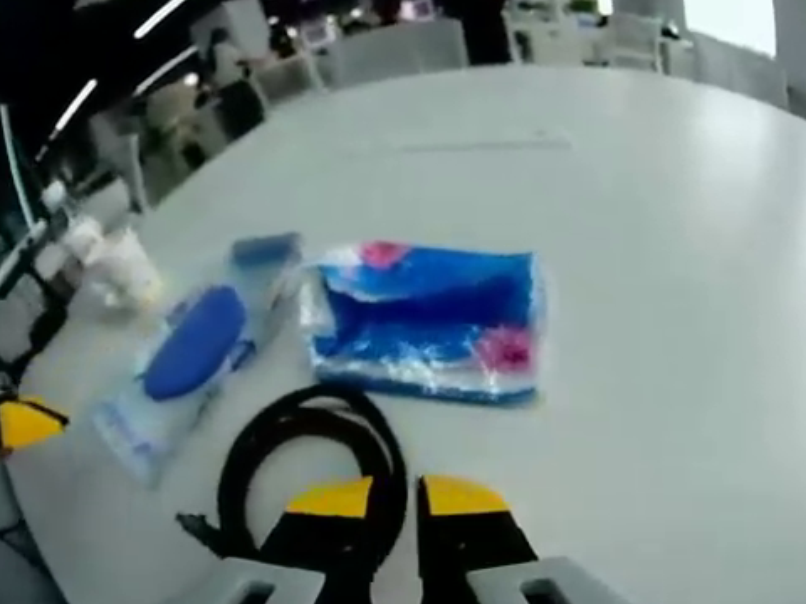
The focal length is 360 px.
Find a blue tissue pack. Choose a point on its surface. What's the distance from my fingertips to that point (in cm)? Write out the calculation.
Where the fingertips would meet: at (413, 463), depth ~ 12.8 cm
Blue tissue pack: at (398, 317), depth ~ 19.8 cm
Ahead = object depth - fingertip depth = 19.8 - 12.8 = 7.0 cm
Right of the fingertips ~ -0.3 cm
Down from the fingertips ~ -5.5 cm
Distance = sqrt(ahead**2 + right**2 + down**2) = sqrt(7.0**2 + (-0.3)**2 + (-5.5)**2) = 8.9 cm
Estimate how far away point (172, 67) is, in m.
2.837
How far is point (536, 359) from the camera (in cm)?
16.5
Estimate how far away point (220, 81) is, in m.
2.570
